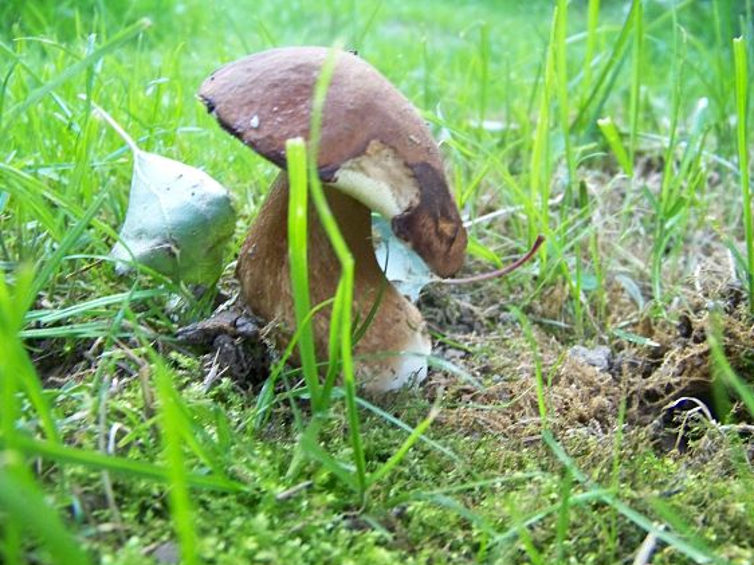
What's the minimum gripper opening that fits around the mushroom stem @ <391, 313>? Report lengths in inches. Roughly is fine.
2 inches

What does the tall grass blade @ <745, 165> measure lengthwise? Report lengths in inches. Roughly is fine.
4 inches

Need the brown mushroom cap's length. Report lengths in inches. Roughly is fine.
4 inches

